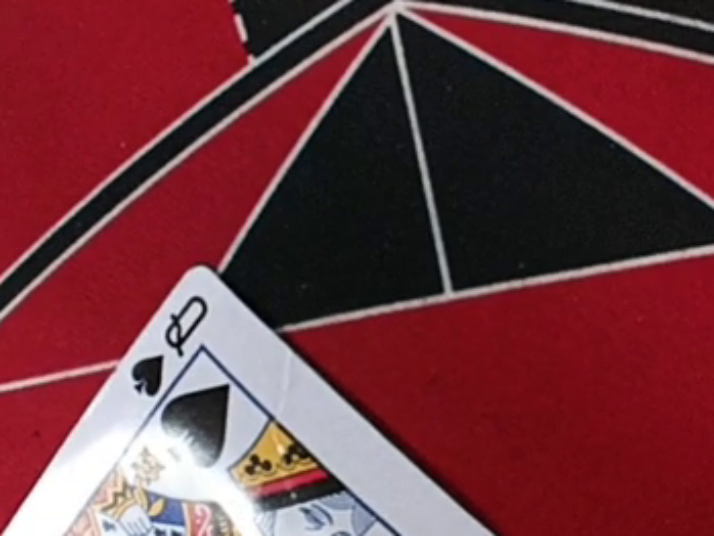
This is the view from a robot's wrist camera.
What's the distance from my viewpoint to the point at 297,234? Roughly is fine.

About 10 cm

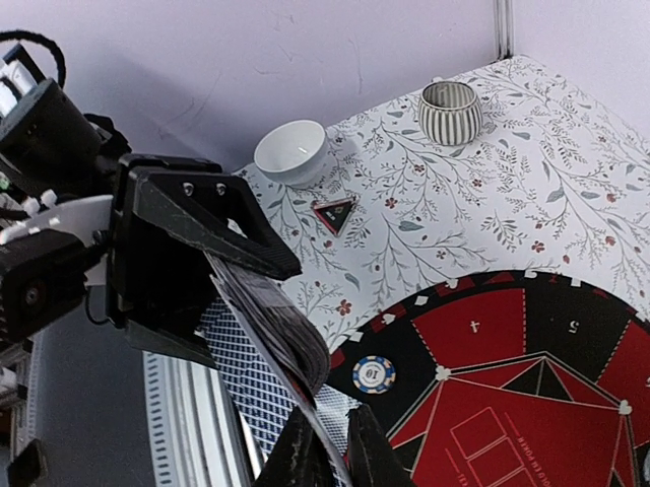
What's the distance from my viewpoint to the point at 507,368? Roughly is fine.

About 30 cm

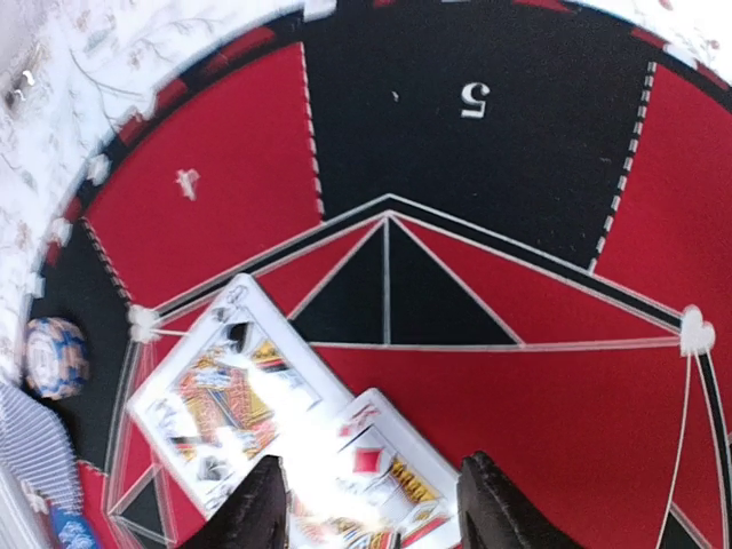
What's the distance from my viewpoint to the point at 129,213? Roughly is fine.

About 15 cm

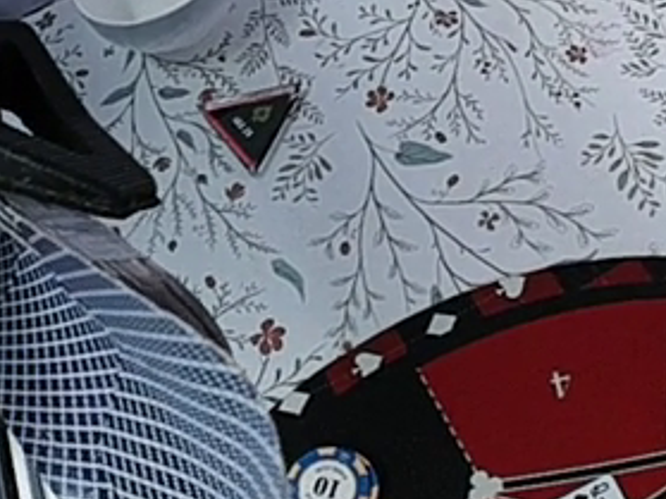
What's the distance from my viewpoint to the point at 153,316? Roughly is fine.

About 12 cm

